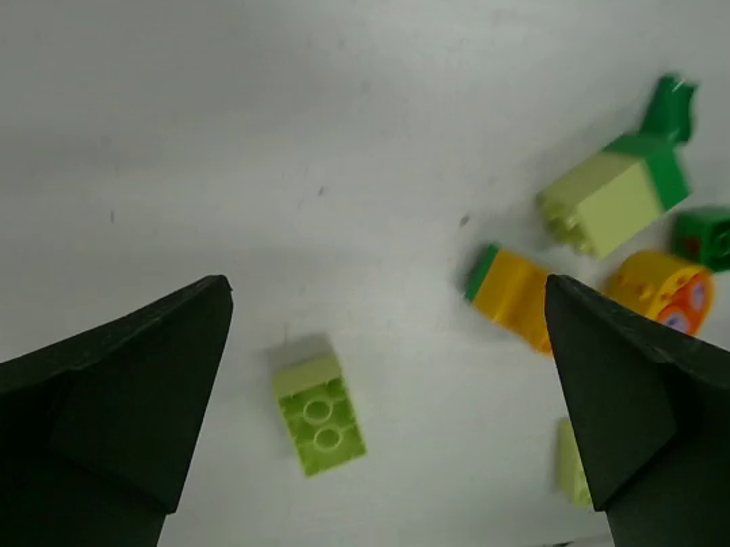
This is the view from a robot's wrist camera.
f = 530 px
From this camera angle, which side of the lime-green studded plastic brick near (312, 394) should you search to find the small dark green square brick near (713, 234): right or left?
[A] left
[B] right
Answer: [B]
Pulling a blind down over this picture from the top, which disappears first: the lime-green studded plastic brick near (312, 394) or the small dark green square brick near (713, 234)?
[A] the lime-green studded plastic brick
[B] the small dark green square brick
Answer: [B]
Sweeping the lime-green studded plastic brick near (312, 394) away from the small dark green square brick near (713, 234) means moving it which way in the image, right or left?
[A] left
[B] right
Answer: [A]
